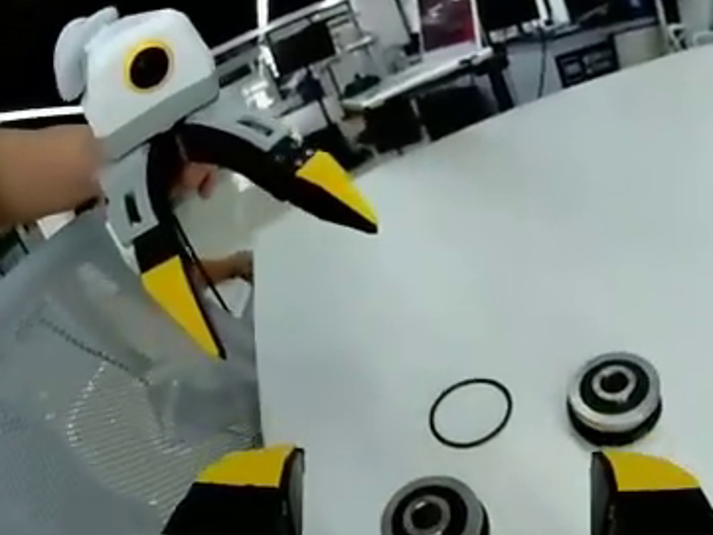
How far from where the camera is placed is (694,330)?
160mm

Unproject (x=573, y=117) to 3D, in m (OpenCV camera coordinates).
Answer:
(0.293, -0.209, 0.493)

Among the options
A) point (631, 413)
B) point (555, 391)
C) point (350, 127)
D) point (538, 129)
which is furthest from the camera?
point (350, 127)

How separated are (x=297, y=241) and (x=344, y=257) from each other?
0.371ft

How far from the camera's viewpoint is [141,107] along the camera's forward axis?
7.14 inches

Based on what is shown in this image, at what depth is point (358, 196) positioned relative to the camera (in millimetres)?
193

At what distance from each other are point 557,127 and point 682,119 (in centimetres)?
17.0

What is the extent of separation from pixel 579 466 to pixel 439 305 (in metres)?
0.15

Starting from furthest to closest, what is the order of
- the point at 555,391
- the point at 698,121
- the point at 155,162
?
the point at 698,121, the point at 155,162, the point at 555,391

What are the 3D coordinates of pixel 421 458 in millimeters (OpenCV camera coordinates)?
(28, 94, 188)

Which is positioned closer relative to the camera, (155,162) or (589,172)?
(155,162)

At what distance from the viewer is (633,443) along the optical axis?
13.7cm

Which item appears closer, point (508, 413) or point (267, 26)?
point (508, 413)

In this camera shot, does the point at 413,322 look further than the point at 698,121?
No

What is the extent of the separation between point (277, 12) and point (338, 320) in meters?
4.37

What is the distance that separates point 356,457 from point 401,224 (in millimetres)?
262

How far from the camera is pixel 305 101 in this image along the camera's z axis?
3.17 meters

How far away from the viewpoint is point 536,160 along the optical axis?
0.42m

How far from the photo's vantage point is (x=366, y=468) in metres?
0.20

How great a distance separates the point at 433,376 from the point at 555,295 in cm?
9.1

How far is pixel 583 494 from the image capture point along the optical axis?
0.436 feet

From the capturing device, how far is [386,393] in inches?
9.30

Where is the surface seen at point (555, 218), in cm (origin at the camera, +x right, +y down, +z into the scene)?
(16.0, -3.9, 30.8)
